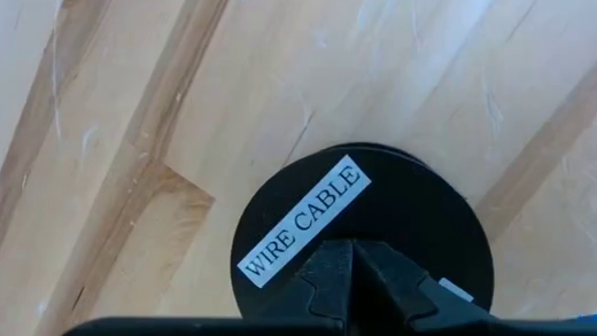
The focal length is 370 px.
(1) What's the camera depth reading for pixel [223, 239]? Report lengths in inches.
Solution: 5.3 inches.
(2) depth of the spool at [405, 210]
Report lengths in inches.
Solution: 3.9 inches.
(3) I need to know if pixel [316, 15] is closer than 2 inches to the camera.
Solution: No.
(4) Of pixel [327, 173] and pixel [179, 96], which sits deeper in the scene?
Solution: Pixel [179, 96].
(5) How far does pixel [393, 155] lie from the point of view of this shot? Report lengths in inches.
Solution: 3.9 inches.
(6) Estimate, in the real 3D scene, the distance from pixel [327, 173] to the spool at [405, 210]. Report lengths in inches.
Solution: 0.9 inches.
